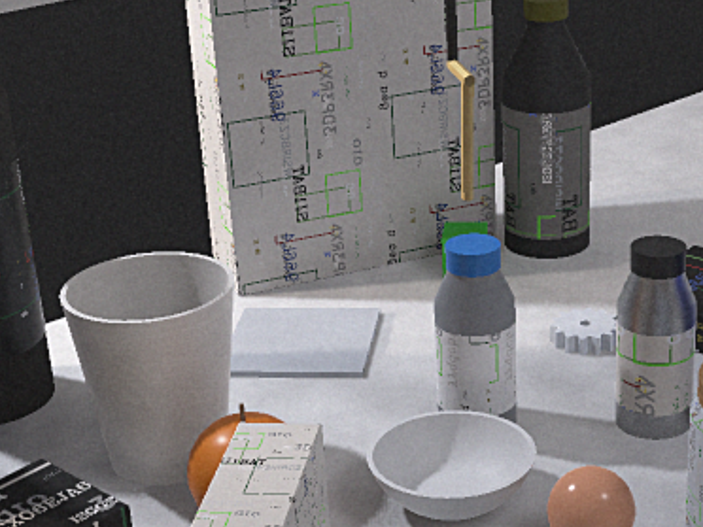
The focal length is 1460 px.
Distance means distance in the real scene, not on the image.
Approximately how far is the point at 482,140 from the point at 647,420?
305 mm

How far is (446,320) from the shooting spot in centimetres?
79.1

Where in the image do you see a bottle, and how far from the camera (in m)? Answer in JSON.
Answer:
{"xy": [475, 331], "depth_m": 0.786}

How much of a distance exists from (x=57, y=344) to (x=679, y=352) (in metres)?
0.41

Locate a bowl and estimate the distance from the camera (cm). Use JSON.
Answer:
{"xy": [452, 463], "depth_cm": 78.3}

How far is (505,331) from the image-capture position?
0.79 meters

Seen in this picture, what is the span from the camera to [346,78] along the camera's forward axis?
98.4cm

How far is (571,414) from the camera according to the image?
83.4cm

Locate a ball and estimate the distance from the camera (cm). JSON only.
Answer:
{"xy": [590, 510], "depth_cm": 68.4}

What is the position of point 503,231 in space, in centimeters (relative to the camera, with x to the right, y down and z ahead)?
(11.4, -2.4, 109.4)

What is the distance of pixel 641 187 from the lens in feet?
3.81

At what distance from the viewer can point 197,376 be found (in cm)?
76.7

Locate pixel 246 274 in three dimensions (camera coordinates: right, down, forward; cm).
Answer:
(-7.1, 0.8, 100.9)

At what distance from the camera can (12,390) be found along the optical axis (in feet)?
2.83

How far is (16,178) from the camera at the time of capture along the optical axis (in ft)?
2.75
